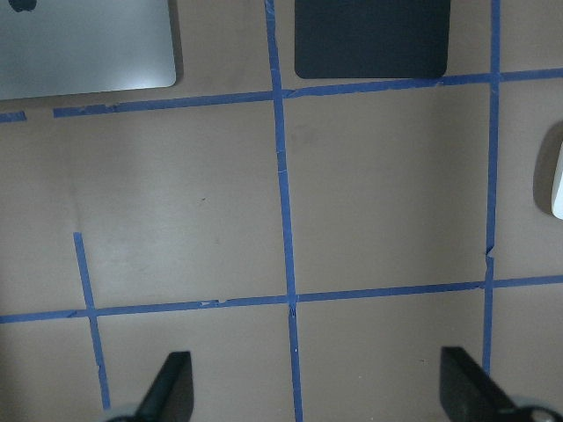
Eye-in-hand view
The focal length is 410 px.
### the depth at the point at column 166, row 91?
448 millimeters

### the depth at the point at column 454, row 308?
501 millimeters

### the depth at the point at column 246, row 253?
485 millimeters

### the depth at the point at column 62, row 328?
503 millimeters

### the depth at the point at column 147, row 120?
454 millimeters

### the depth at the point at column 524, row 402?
527 millimeters

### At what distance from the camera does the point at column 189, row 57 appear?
441 millimeters

